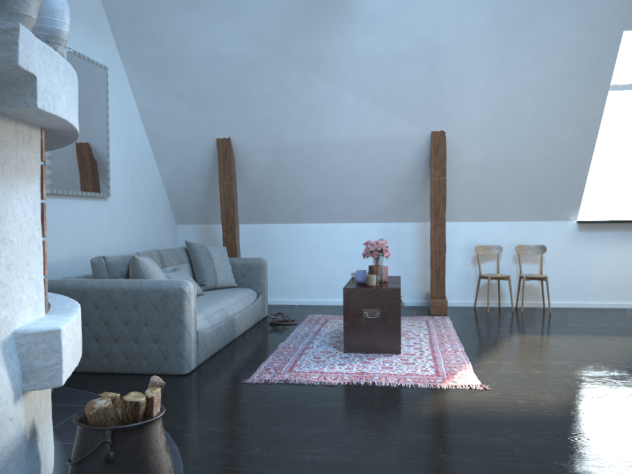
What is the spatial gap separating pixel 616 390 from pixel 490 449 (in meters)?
1.29

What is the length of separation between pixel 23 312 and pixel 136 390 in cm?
162

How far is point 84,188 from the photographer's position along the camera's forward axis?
504 cm

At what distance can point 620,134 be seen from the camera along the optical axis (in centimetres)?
2130

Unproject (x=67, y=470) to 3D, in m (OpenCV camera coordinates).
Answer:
(-1.02, 0.96, 2.46)

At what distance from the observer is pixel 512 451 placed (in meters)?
2.60

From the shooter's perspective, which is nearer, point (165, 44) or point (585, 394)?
point (585, 394)

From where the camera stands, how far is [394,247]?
6.85 m

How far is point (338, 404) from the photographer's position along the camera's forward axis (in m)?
3.28

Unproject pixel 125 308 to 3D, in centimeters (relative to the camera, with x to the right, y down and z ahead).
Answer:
(-125, 47, 393)

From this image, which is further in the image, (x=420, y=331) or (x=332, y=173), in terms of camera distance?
(x=332, y=173)

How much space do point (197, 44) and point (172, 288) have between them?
274cm

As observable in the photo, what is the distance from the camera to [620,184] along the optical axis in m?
21.2

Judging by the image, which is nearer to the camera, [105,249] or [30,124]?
[30,124]

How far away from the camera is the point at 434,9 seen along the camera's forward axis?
16.9 ft

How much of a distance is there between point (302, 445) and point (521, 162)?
440cm

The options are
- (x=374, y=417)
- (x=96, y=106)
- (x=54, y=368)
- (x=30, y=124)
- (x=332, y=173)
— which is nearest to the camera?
(x=54, y=368)

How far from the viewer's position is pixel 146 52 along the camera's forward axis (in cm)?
570

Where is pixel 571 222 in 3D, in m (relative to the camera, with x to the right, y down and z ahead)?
(2.80, -0.16, 6.56)

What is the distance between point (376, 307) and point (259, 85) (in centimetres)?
262

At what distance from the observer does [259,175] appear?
6.57 metres

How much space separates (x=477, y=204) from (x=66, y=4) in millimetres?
5196

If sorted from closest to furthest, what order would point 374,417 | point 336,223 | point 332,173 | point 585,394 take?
1. point 374,417
2. point 585,394
3. point 332,173
4. point 336,223
